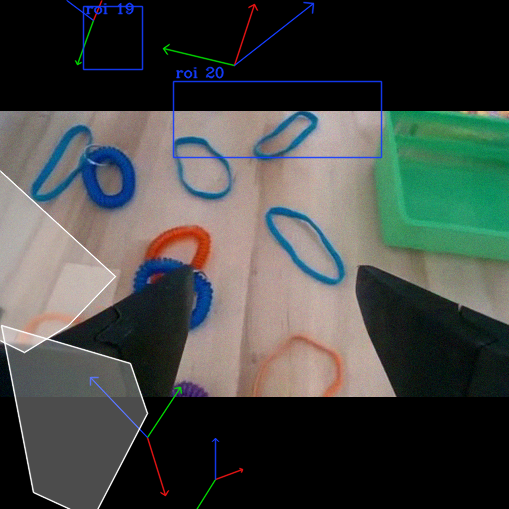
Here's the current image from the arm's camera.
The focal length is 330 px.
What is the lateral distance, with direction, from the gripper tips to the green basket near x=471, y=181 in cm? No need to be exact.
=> right by 20
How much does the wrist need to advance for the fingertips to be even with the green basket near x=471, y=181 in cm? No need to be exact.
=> 20
